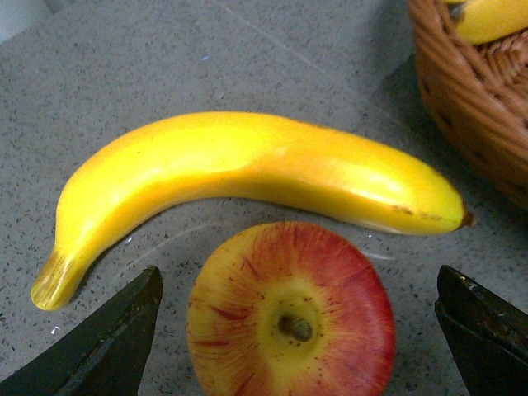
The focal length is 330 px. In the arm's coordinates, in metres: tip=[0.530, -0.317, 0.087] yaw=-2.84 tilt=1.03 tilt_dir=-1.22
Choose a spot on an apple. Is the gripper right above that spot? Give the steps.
Apple: at (289, 313)
Spot straight below the gripper: (292, 272)
Gap right in the picture ≈ -0.001 m
Gap up in the picture ≈ -0.013 m
Picture right, in the arm's axes = (cos(yaw), sin(yaw)) = (cos(-2.84), sin(-2.84)) = (-0.955, -0.297)
Picture up, in the arm's axes = (-sin(yaw), cos(yaw)) = (0.297, -0.955)
Move = gap right · picture right + gap up · picture up = -0.001 · (-0.955, -0.297) + (-0.013) · (0.297, -0.955) = (-0.003, 0.013) m
New position = tip + move = (0.530, -0.317) + (-0.003, 0.013) = (0.527, -0.304) m
Distance to move = √((-0.003)² + 0.013²) = 0.013 m
Lined up (within 0.02 m)? 0.013 < 0.02, so yes
